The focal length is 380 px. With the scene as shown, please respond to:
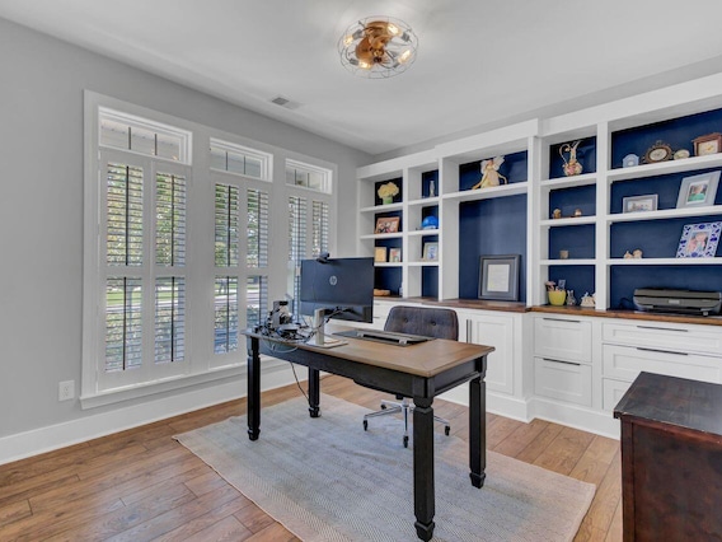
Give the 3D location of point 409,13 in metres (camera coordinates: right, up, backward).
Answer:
(0.28, 1.49, -2.23)

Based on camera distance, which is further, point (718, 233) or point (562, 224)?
point (562, 224)

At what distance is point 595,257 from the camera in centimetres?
321

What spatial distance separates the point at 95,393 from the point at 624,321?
3.83m

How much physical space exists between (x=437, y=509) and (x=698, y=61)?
3.50 metres

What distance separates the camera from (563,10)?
87.5 inches

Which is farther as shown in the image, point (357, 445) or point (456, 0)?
point (357, 445)

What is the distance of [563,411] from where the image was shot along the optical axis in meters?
3.08

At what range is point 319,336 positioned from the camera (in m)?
2.33

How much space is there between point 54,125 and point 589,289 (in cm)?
426

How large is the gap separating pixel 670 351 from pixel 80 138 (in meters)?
4.30

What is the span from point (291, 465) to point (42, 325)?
1861 millimetres

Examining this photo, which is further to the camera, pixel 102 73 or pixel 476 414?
pixel 102 73

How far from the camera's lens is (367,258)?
2.30 meters

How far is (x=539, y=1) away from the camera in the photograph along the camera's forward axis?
2.15 m

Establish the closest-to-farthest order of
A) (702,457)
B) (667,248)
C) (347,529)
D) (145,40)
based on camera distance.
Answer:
(702,457), (347,529), (145,40), (667,248)

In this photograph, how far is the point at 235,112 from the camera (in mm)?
3521

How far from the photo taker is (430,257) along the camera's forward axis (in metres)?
4.32

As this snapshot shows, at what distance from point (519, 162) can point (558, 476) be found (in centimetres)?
275

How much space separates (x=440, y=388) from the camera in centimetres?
180

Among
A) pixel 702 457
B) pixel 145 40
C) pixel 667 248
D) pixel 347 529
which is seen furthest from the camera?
pixel 667 248

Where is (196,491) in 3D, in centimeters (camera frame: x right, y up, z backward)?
(-89, -120, -206)

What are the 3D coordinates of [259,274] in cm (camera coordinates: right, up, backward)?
(-98, -3, -368)
